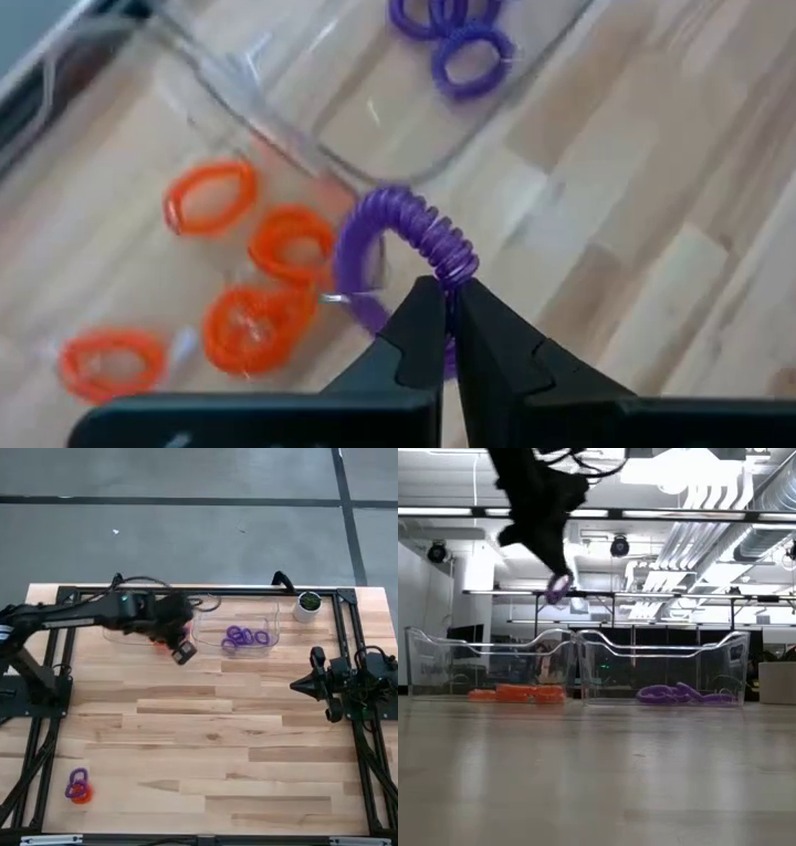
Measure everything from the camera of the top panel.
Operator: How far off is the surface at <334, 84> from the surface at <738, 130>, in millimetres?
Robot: About 282 mm
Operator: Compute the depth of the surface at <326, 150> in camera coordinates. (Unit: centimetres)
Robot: About 30.6 cm
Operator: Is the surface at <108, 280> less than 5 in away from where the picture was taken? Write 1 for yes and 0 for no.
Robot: 0
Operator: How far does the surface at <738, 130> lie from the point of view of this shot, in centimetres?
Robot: About 31.1 cm
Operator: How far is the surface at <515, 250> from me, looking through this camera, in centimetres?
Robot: About 29.6 cm
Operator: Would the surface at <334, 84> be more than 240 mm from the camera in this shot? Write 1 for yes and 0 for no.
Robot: 1
